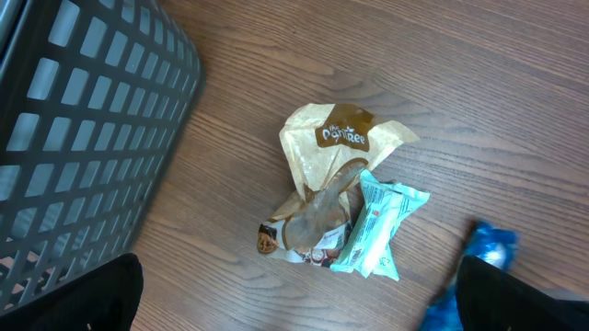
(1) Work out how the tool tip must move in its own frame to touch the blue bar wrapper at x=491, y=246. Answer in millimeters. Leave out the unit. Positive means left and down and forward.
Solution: (-228, 162, 198)
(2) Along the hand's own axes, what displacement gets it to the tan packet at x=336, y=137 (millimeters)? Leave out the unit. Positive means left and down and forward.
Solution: (-42, 37, 223)
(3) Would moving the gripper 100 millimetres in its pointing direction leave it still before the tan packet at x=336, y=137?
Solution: Yes
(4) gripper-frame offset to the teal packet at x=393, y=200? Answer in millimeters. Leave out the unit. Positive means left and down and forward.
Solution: (-109, 108, 212)
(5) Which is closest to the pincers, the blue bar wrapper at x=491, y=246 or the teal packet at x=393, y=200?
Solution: teal packet
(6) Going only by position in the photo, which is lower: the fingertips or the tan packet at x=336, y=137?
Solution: The fingertips
